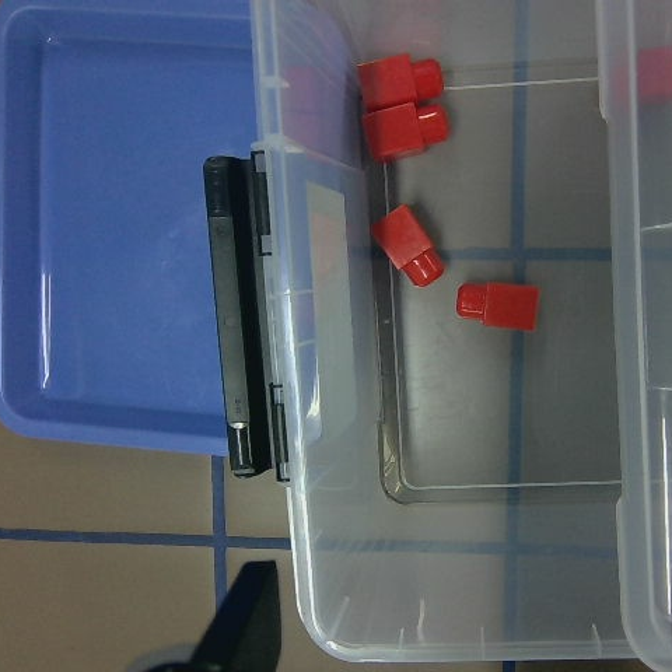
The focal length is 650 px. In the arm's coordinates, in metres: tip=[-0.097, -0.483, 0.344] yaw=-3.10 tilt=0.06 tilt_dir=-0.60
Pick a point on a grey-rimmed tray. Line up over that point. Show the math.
Grey-rimmed tray: pixel (503, 483)
Spot straight below the gripper: (462, 377)
Error right in the picture ≈ 0.030 m
Error up in the picture ≈ -0.085 m
Picture right, in the arm's axes = (cos(yaw), sin(yaw)) = (cos(-3.10), sin(-3.10)) = (-0.999, -0.042)
Picture up, in the arm's axes = (-sin(yaw), cos(yaw)) = (0.042, -0.999)
Move = error right × picture right + error up × picture up = 0.030 × (-0.999, -0.042) + (-0.085) × (0.042, -0.999) = (-0.034, 0.084) m
New position = tip + move = (-0.097, -0.483) + (-0.034, 0.084) = (-0.131, -0.399) m
Length of the move = √((-0.034)² + 0.084²) = 0.091 m
Already lined up (within 0.02 m)? 0.091 ≥ 0.02, so no
